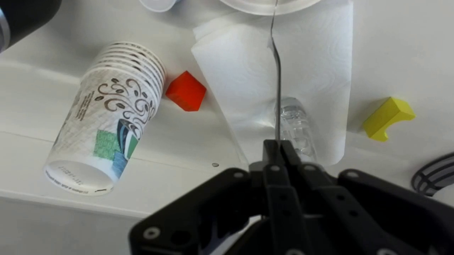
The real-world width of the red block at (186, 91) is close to 5.0 cm.
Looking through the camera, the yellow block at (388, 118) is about 36.7 cm away.
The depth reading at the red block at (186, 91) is 34.3 cm.
